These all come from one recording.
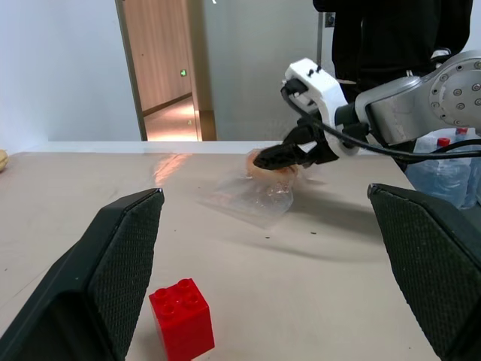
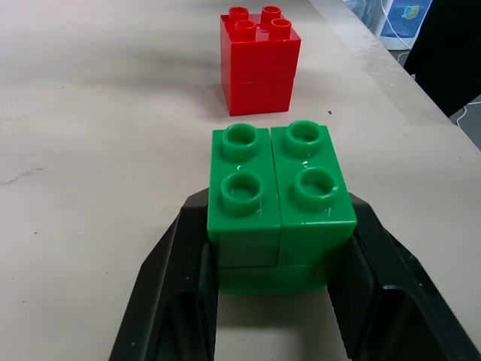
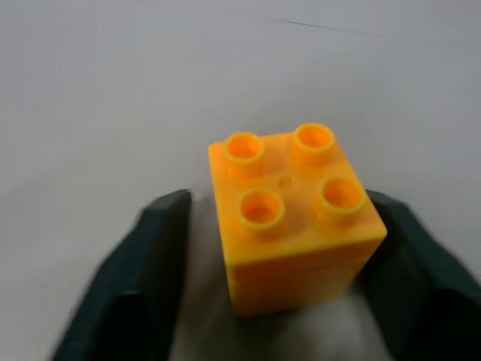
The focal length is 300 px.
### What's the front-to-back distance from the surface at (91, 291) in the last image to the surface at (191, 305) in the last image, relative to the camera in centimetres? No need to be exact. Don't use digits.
two centimetres

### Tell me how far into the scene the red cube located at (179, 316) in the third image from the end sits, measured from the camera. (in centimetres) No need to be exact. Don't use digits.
eighteen centimetres

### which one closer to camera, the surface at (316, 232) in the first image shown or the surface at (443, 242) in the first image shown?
the surface at (443, 242) in the first image shown

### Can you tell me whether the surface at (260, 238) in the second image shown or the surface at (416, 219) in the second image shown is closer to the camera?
the surface at (260, 238) in the second image shown

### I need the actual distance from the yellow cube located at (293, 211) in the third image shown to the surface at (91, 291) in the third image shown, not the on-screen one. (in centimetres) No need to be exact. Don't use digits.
five centimetres

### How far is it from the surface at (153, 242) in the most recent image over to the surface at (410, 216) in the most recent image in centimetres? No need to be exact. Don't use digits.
six centimetres

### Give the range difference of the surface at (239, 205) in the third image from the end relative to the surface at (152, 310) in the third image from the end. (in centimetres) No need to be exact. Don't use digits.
nineteen centimetres

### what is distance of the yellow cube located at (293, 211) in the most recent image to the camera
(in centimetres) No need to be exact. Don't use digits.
seven centimetres

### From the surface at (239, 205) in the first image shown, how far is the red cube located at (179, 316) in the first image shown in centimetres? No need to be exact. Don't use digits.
twenty-one centimetres

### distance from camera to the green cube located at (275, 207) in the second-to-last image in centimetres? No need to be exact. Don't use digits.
seven centimetres

